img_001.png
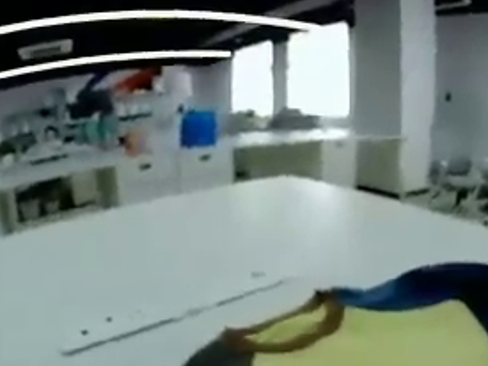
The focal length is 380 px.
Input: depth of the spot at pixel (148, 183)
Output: The camera is 2.29 m from the spot at pixel (148, 183).
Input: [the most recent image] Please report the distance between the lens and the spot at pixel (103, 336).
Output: Approximately 0.36 m.
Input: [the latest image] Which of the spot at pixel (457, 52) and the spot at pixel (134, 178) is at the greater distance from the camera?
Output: That would be the spot at pixel (457, 52).
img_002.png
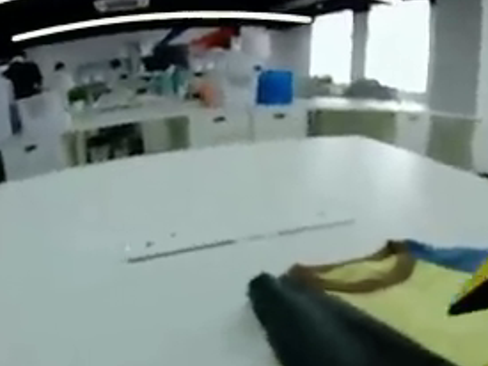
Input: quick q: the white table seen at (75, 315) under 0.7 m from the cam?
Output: yes
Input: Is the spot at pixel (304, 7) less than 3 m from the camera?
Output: no
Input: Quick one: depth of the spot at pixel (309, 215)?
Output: Estimated at 0.50 m.
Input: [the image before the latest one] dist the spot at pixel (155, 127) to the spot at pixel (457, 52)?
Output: Straight line: 4.15 m.
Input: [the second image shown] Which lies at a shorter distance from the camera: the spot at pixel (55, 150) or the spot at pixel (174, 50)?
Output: The spot at pixel (55, 150) sits closer.
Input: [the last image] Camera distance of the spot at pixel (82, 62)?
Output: 6.11 m or so.
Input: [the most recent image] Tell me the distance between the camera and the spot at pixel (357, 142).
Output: 1.05 m.
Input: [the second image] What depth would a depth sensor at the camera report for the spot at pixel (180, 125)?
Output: Roughly 2.57 m.
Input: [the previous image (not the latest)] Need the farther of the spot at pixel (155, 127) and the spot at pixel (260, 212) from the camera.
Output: The spot at pixel (155, 127) is more distant.
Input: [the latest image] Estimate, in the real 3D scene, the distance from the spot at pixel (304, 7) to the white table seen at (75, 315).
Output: About 7.26 m.
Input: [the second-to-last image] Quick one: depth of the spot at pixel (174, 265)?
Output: Its depth is about 0.54 m.
